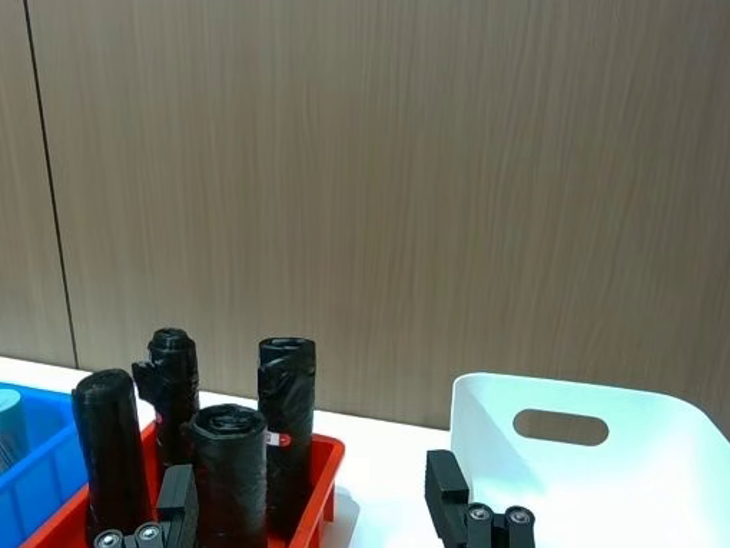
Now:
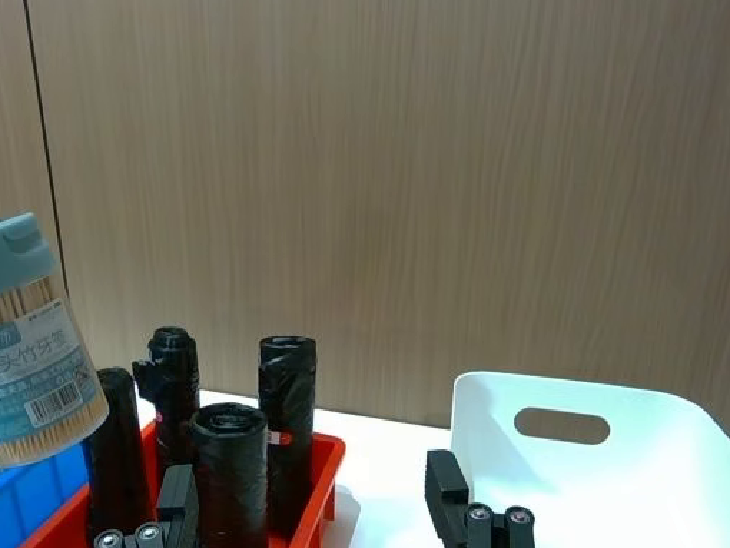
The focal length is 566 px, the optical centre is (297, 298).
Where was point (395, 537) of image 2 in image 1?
[394, 538]
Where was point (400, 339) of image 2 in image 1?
[399, 340]
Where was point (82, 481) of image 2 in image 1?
[82, 482]
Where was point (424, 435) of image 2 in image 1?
[423, 436]
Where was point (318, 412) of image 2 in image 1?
[317, 414]
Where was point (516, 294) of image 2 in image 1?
[515, 295]
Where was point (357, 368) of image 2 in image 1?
[356, 369]
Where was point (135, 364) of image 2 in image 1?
[135, 365]
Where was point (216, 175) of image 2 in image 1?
[216, 176]
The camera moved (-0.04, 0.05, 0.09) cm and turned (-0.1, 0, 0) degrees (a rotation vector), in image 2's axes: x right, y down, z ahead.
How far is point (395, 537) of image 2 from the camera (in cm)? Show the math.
Same point in image 1: (394, 538)
Lens distortion: small
With the camera's turn undone = (394, 538) rotated by (0.1, 0, 0) degrees = (394, 537)
Disparity in x = 394 - 395 = -1 px, too small to triangulate
Depth by eye ~ 46.7 cm
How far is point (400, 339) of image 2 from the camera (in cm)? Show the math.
Same point in image 1: (399, 340)
Lens distortion: small
With the camera's turn undone = (399, 340) rotated by (0.1, 0, 0) degrees = (399, 339)
Disparity in x = 399 - 400 = -1 px, too small to triangulate
Depth by eye ~ 60.7 cm
